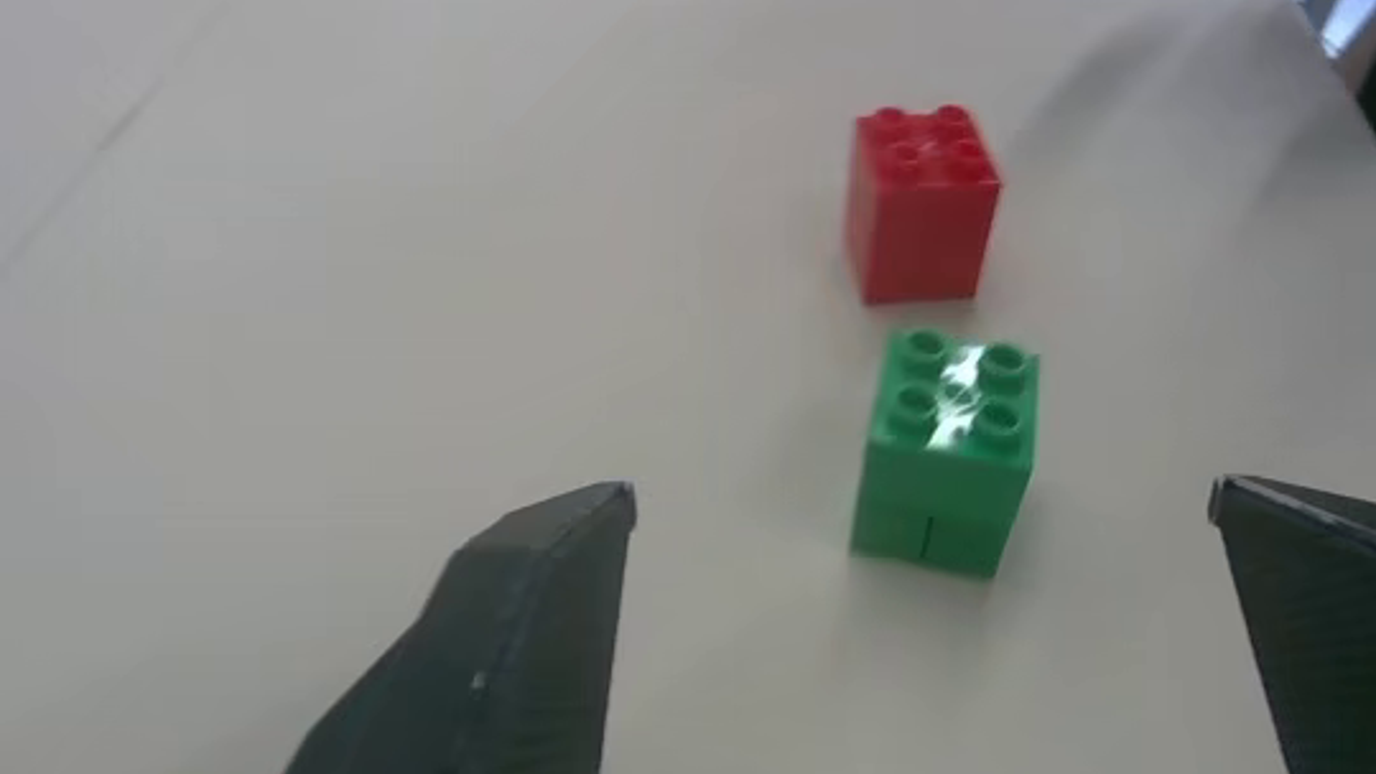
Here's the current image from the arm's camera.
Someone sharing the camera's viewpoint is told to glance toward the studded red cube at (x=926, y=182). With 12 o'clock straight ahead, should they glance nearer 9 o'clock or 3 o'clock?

3 o'clock

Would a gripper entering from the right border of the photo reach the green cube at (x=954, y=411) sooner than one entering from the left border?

Yes

